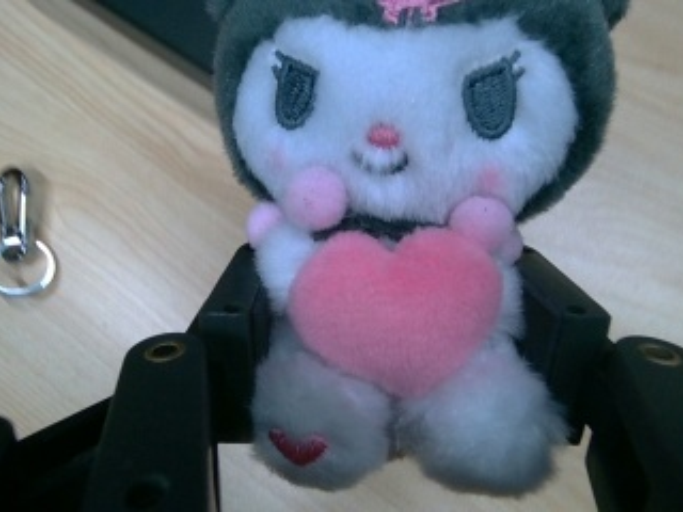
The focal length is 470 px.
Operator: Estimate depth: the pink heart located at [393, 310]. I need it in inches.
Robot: 2.4 inches.
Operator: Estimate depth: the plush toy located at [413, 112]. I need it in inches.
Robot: 2.5 inches.
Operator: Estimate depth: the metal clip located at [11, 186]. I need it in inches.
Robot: 9.2 inches.
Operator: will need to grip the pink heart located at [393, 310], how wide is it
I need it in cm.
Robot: 2.7 centimeters.
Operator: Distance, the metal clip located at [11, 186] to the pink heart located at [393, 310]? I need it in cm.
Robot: 24.8 centimeters.
